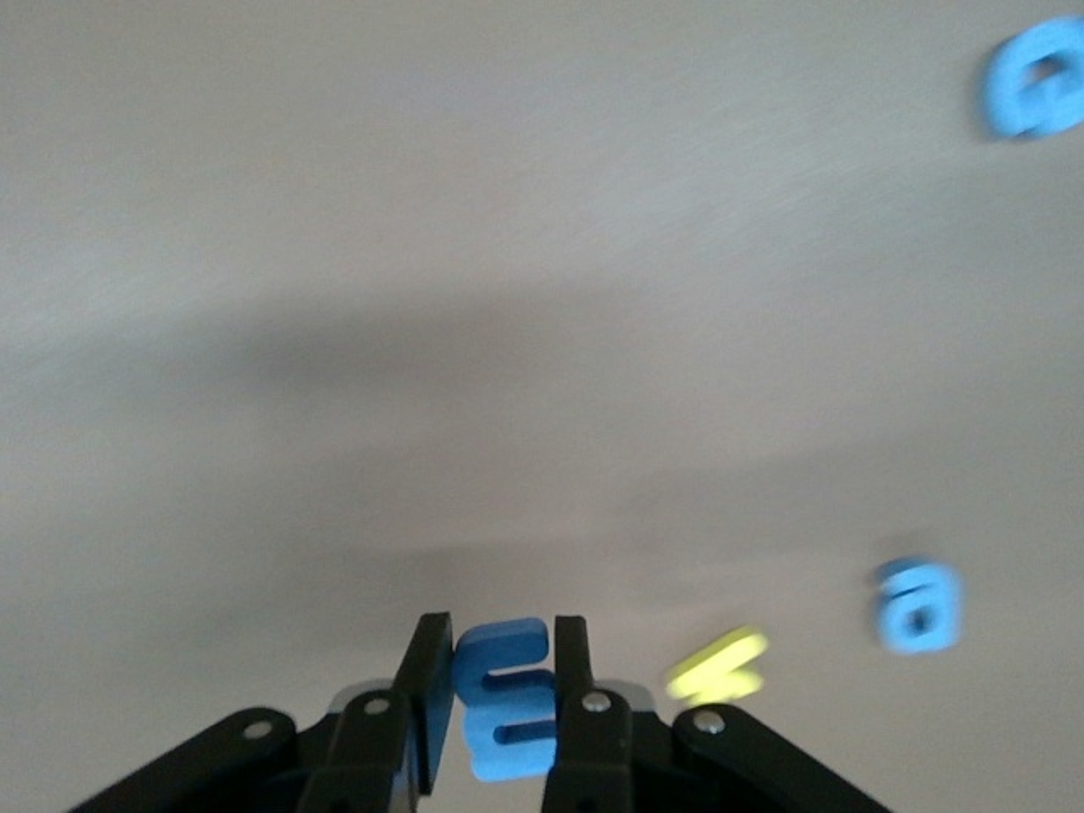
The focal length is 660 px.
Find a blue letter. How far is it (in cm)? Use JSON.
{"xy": [503, 695], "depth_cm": 14.6}
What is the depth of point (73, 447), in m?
0.220
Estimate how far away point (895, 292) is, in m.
0.215
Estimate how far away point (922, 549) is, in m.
0.234
